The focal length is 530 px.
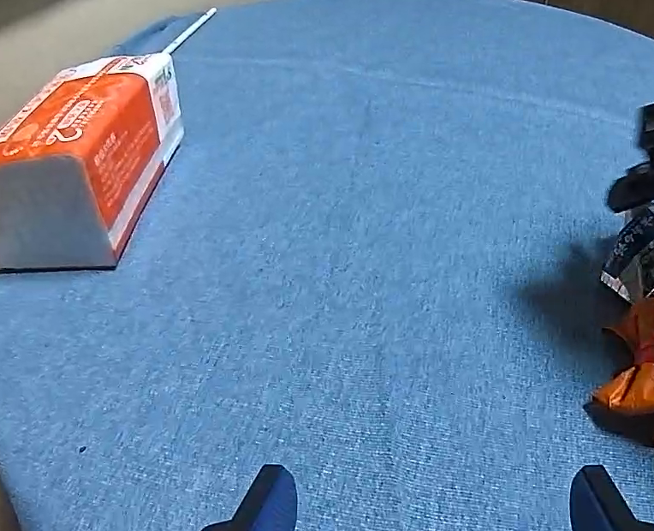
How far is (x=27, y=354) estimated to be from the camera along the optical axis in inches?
8.97

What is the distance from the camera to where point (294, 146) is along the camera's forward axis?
0.350m

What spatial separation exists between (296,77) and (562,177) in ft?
0.800

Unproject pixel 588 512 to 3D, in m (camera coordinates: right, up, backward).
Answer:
(0.053, -0.051, -0.089)

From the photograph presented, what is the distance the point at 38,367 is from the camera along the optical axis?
222 mm

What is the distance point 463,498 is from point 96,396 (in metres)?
0.159

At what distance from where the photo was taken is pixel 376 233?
0.278 m

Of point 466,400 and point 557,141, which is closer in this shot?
point 466,400

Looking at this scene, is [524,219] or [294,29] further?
[294,29]

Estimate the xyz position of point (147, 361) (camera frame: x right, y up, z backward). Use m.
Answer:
(-0.081, -0.040, -0.222)

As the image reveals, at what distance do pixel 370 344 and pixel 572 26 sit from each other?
0.621m

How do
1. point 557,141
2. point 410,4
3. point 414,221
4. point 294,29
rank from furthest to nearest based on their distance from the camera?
point 410,4, point 294,29, point 557,141, point 414,221

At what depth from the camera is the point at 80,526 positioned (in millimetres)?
166

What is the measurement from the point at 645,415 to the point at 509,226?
13.2 cm

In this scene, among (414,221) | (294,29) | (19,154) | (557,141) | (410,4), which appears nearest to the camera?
(19,154)

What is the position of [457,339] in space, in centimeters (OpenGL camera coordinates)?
(5.7, -3.2, -22.3)

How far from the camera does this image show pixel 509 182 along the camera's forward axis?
31.4cm

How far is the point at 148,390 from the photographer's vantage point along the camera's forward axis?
0.211 m

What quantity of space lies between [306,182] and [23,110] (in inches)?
7.25

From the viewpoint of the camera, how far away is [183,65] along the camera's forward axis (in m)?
0.484

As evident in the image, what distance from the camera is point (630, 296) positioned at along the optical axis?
0.735 feet

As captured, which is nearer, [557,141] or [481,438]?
[481,438]

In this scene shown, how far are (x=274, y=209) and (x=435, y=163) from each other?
10.9 centimetres
